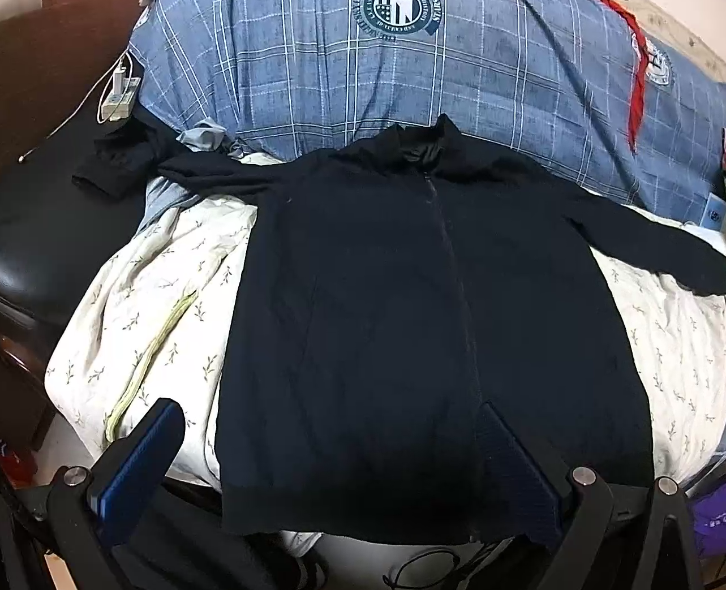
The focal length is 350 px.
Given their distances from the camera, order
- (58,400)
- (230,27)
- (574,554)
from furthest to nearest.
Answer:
(230,27) → (58,400) → (574,554)

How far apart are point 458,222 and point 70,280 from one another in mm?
556

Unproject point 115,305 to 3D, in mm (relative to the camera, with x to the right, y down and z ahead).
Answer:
(-308, 12, 359)

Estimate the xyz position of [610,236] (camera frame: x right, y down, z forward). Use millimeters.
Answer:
(440, -104, 502)

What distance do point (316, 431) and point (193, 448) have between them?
127 millimetres

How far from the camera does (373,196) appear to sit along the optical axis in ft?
1.684

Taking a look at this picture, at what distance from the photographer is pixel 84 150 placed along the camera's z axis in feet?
1.492

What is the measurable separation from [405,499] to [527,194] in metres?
0.507

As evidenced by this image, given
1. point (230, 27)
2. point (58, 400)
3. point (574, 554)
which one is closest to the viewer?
point (574, 554)

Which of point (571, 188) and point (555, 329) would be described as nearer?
point (555, 329)

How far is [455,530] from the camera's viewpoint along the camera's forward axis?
0.263 m

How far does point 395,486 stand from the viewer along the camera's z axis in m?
0.276

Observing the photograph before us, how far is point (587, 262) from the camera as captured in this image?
44.0 centimetres

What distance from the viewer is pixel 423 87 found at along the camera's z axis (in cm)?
57.1

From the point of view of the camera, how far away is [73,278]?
0.360 m

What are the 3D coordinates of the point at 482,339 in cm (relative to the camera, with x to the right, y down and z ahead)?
(13.1, 4.7, 36.4)

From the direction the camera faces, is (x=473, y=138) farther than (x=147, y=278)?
Yes

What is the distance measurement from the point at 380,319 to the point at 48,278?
448 millimetres

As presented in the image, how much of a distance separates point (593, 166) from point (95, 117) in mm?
1067

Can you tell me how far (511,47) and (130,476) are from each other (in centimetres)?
77.6

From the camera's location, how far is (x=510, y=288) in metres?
0.404

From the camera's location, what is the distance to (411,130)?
581mm

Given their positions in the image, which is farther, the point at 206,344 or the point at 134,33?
the point at 134,33
